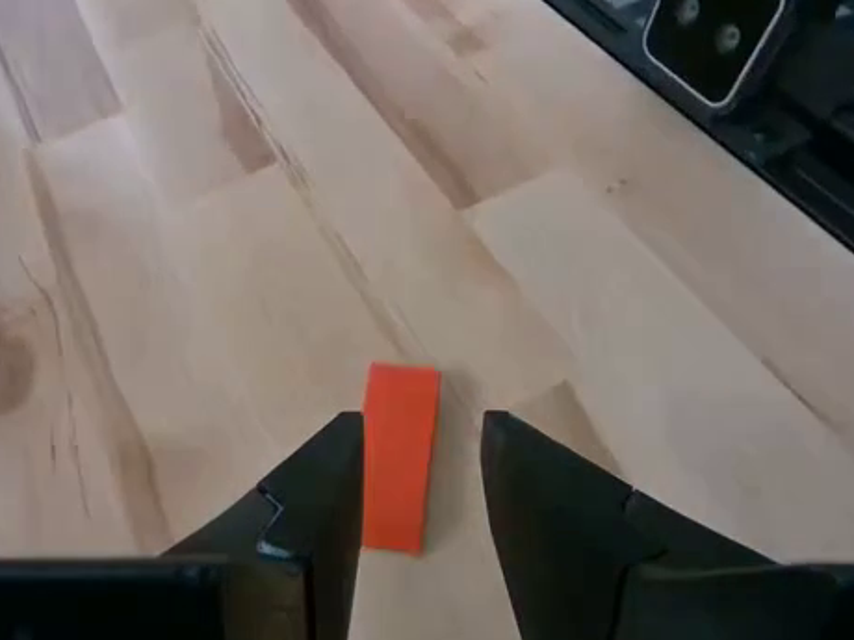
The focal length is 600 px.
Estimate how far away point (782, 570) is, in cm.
3.9
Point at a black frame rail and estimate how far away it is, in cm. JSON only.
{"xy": [843, 192], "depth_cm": 19.8}
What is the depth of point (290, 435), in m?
0.18
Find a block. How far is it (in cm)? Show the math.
Location: (400, 455)
Edge pixels: (386, 550), (405, 367)
Size in the image = sqrt((405 - 386)^2 + (550 - 367)^2) = 184 px
Physical size: about 5.0 cm
Depth = focal length * physical size / size in the image = 600 * 5.0 / 184 = 16.3 cm
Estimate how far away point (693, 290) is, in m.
0.19
